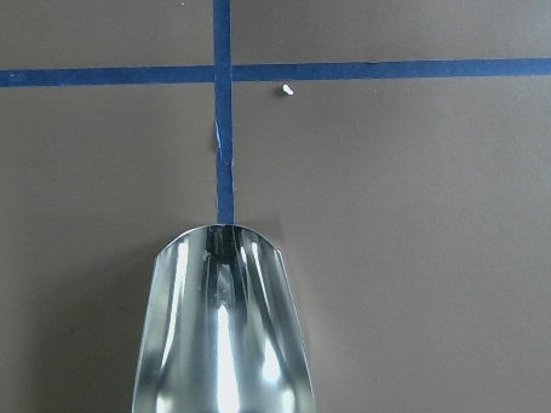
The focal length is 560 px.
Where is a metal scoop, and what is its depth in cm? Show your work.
Pixel: (223, 351)
Opposite edges: (142, 335), (302, 335)
Apparent size = 302 - 142 = 160 px
Physical size ≈ 8.8 cm
Distance from the camera = focal length × physical size / apparent size = 560 × 8.8 / 160 = 30.8 cm
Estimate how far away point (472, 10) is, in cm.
33.2
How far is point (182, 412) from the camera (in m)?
0.30
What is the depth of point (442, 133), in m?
0.33
